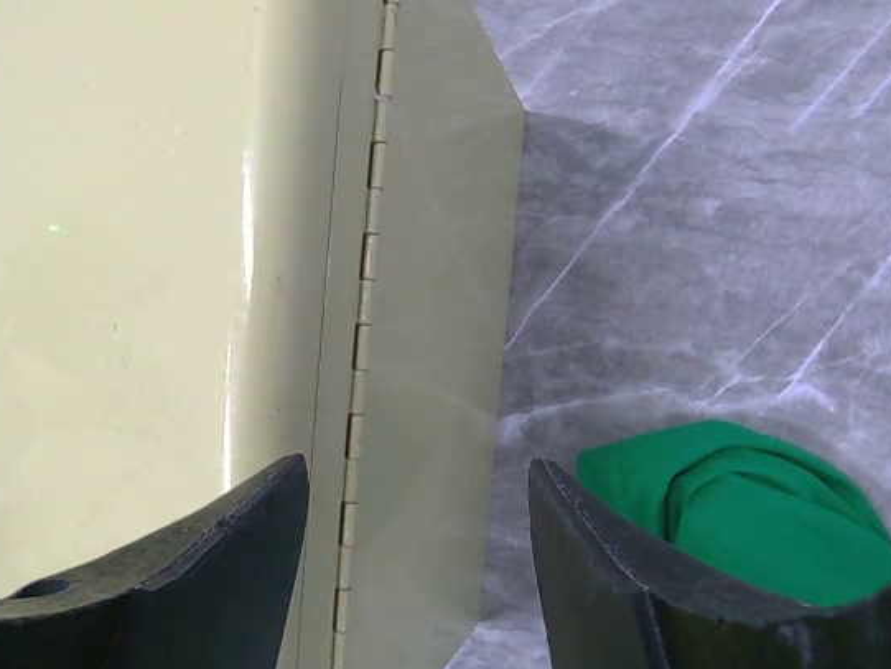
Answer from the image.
| distance, fingertips to the green cloth at column 733, row 495 | 176 mm. |
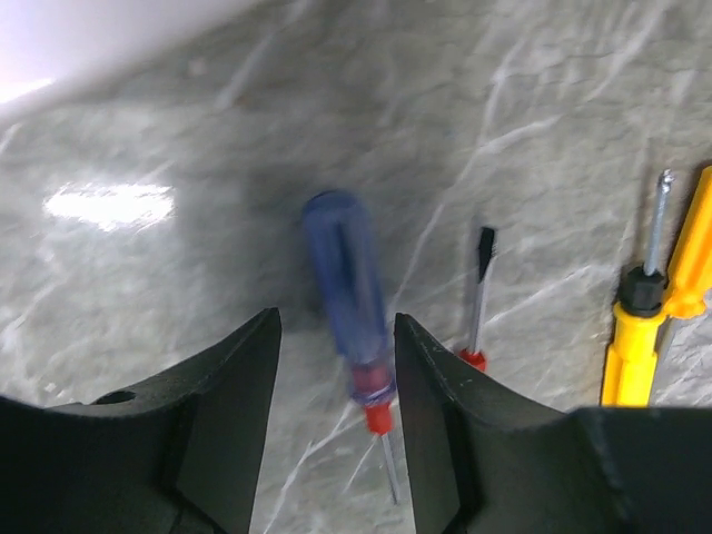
| distance, fingertips to the blue screwdriver at column 337, row 227 | 33 mm. |
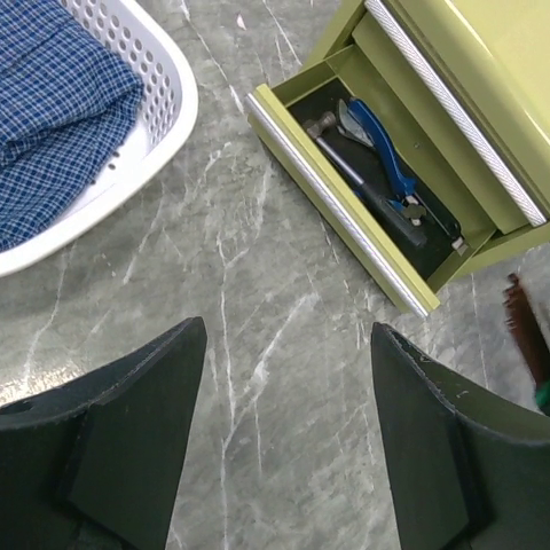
| distance, fingertips to the silver drawer handle at column 273, row 128 | 270 mm. |
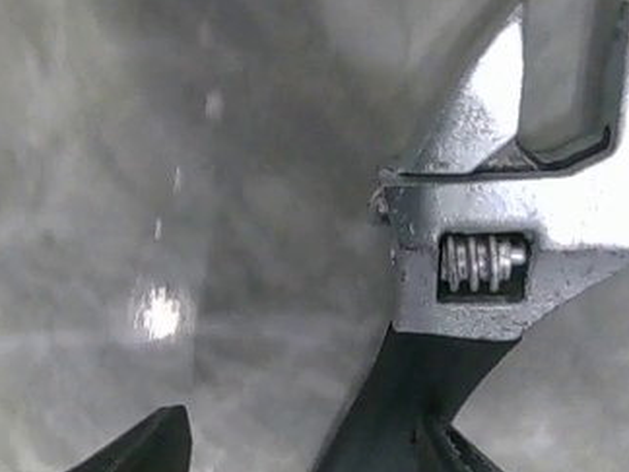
| distance, fingertips to the adjustable wrench at column 501, row 228 | 55 mm. |
